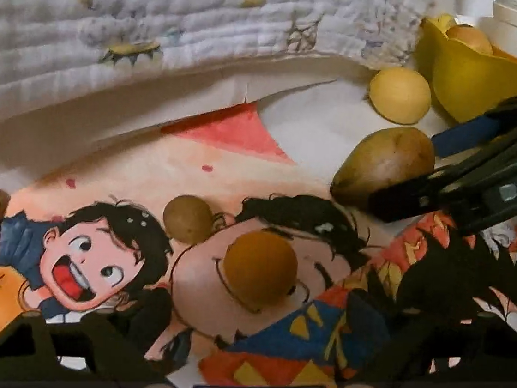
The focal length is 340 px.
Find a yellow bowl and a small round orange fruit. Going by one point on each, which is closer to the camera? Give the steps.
Yellow bowl: at (469, 82), depth ≈ 26.2 cm
Small round orange fruit: at (259, 264), depth ≈ 15.3 cm
Depths: 15.3 < 26.2
Answer: small round orange fruit
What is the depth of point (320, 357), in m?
0.144
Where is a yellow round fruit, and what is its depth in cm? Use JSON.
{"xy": [400, 95], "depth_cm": 28.6}
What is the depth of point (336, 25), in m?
0.227
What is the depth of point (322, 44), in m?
0.232
